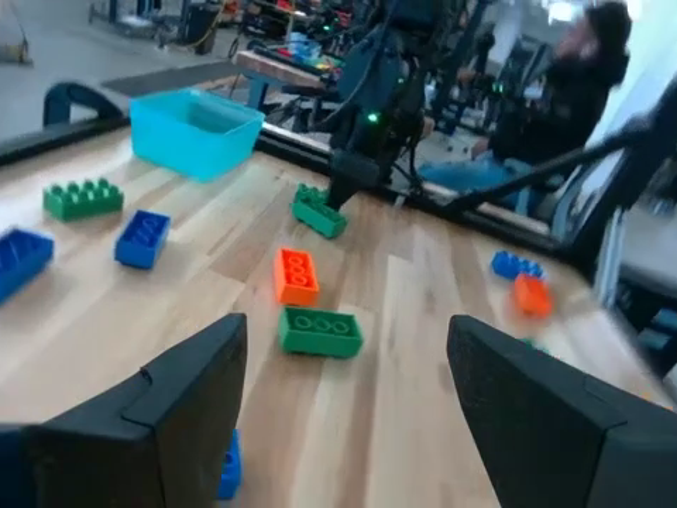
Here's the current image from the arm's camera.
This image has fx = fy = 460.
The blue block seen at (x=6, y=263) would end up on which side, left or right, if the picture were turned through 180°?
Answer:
Right
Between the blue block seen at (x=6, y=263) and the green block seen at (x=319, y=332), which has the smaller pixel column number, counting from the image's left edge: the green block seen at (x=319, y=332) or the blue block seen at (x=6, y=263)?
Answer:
The blue block
